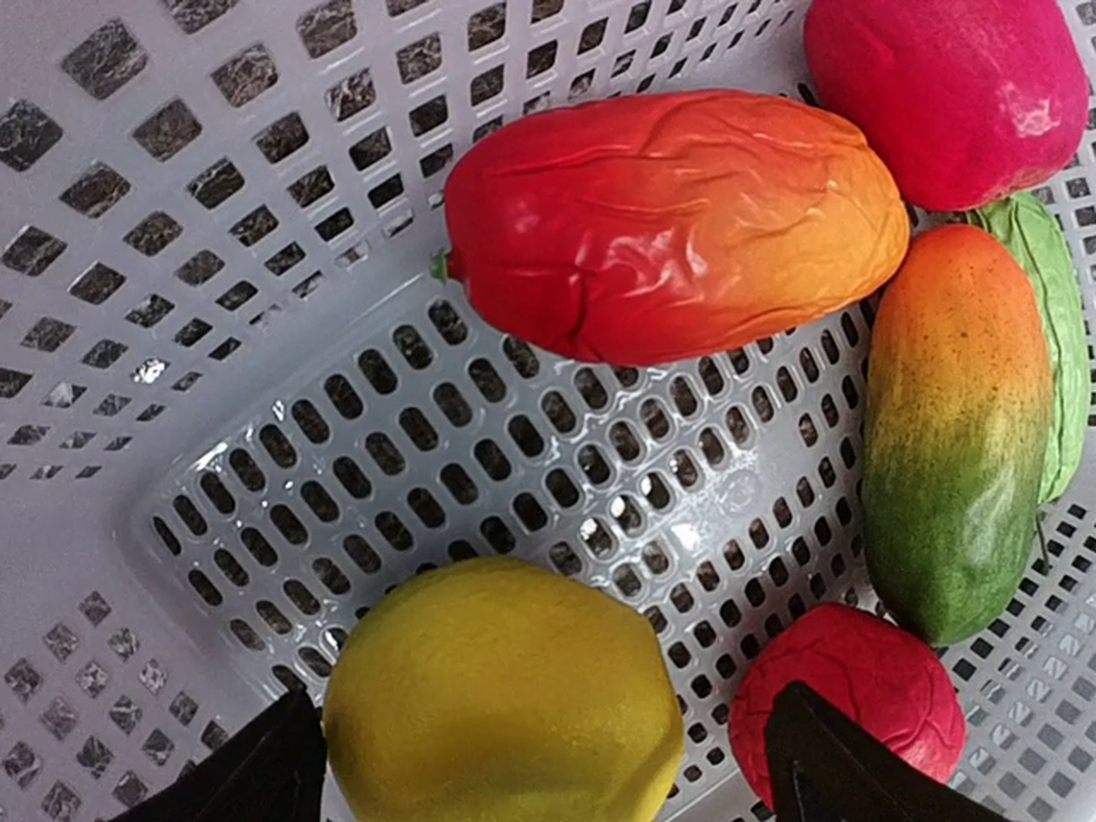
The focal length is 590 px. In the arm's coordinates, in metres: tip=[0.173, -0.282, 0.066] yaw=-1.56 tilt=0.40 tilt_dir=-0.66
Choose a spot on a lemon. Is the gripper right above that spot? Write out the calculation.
Lemon: pixel (500, 692)
Going straight down, the gripper lands at: (547, 724)
Error right in the picture ≈ -0.009 m
Error up in the picture ≈ 0.011 m
Picture right, in the arm's axes = (cos(yaw), sin(yaw)) = (cos(-1.56), sin(-1.56)) = (0.011, -1.000)
Picture up, in the arm's axes = (-sin(yaw), cos(yaw)) = (1.000, 0.011)
Move = error right * picture right + error up * picture up = -0.009 * (0.011, -1.000) + 0.011 * (1.000, 0.011) = (0.011, 0.009) m
Target = tip + move = (0.173, -0.282) + (0.011, 0.009) = (0.184, -0.273) m
Length of the move = sqrt(0.011^2 + 0.009^2) = 0.014 m
Lined up (within 0.02 m)? 0.014 < 0.02, so yes
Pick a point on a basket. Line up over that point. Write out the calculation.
Basket: pixel (264, 423)
Going straight down, the gripper lands at: (547, 724)
Error right in the picture ≈ -0.051 m
Error up in the picture ≈ 0.049 m
Picture right, in the arm's axes = (cos(yaw), sin(yaw)) = (cos(-1.56), sin(-1.56)) = (0.011, -1.000)
Picture up, in the arm's axes = (-sin(yaw), cos(yaw)) = (1.000, 0.011)
Move = error right * picture right + error up * picture up = -0.051 * (0.011, -1.000) + 0.049 * (1.000, 0.011) = (0.048, 0.052) m
Target = tip + move = (0.173, -0.282) + (0.048, 0.052) = (0.221, -0.230) m
Length of the move = sqrt(0.048^2 + 0.052^2) = 0.071 m
Already lined up (within 0.02 m)? 0.071 >= 0.02, so no
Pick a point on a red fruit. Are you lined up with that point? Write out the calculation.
Red fruit: pixel (877, 672)
Going straight down, the gripper lands at: (547, 724)
Error right in the picture ≈ 0.090 m
Error up in the picture ≈ -0.018 m, after correcting for the viewing angle (in raw pixels, the point is above the landing spot)
Picture right, in the arm's axes = (cos(yaw), sin(yaw)) = (cos(-1.56), sin(-1.56)) = (0.011, -1.000)
Picture up, in the arm's axes = (-sin(yaw), cos(yaw)) = (1.000, 0.011)
Move = error right * picture right + error up * picture up = 0.090 * (0.011, -1.000) + (-0.018) * (1.000, 0.011) = (-0.017, -0.090) m
Target = tip + move = (0.173, -0.282) + (-0.017, -0.090) = (0.156, -0.372) m
Length of the move = sqrt((-0.017)^2 + (-0.090)^2) = 0.092 m
Lined up (within 0.02 m)? 0.092 >= 0.02, so no
